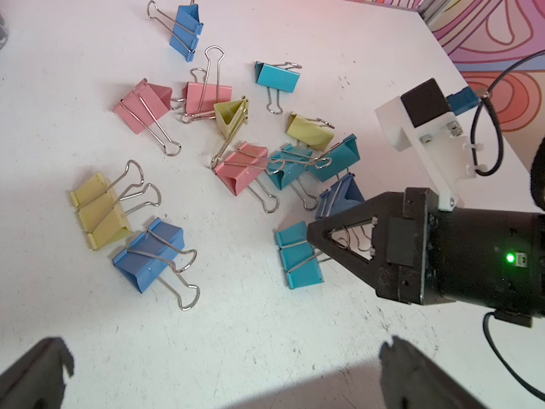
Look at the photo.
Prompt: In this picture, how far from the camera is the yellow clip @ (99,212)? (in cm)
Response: 25.1 cm.

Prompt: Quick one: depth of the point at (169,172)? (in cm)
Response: 31.1 cm.

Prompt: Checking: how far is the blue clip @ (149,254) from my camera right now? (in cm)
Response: 25.2 cm.

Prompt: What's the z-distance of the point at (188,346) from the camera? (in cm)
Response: 26.3 cm.

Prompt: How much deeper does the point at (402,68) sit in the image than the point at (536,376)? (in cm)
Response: 16.4 cm.

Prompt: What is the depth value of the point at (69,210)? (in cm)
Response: 25.5 cm.

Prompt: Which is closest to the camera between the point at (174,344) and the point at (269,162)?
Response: The point at (174,344).

